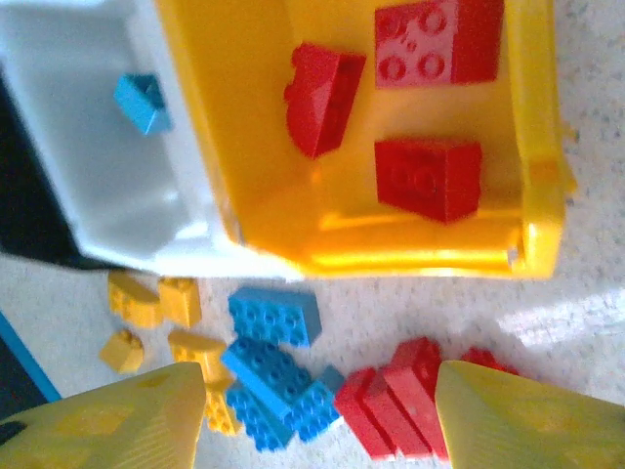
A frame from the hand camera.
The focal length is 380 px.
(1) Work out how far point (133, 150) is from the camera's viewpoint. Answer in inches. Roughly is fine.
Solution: 10
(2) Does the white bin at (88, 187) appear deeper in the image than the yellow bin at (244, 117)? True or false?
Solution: true
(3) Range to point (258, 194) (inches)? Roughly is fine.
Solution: 7
